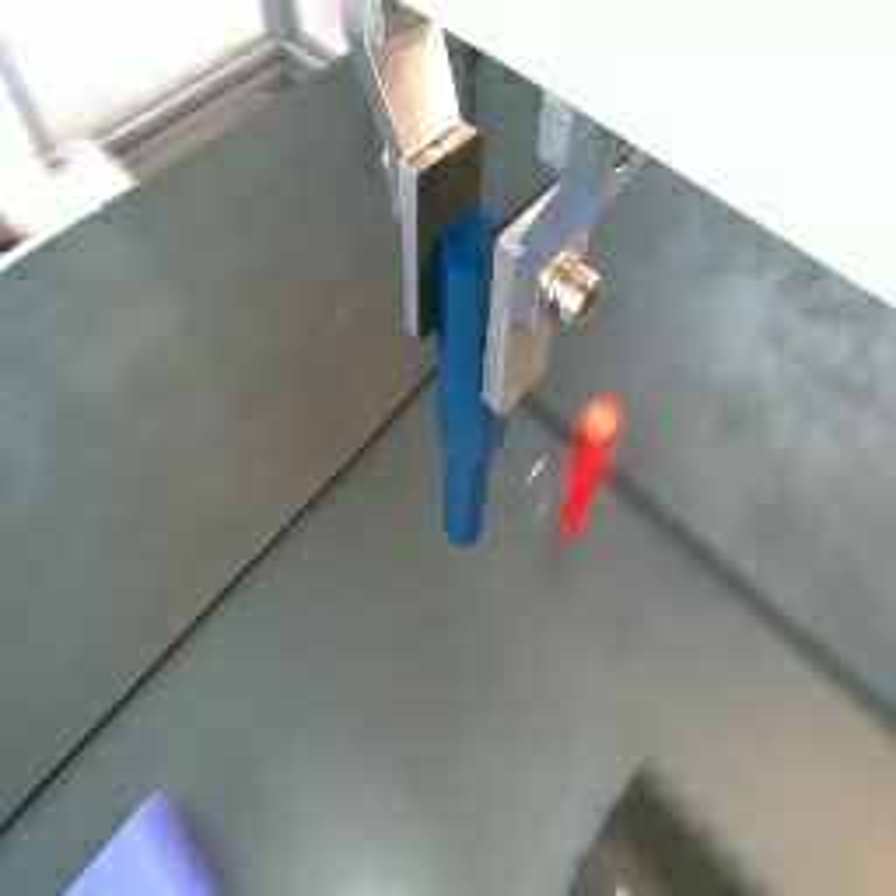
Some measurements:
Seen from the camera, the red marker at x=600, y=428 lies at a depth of 13.9 in.
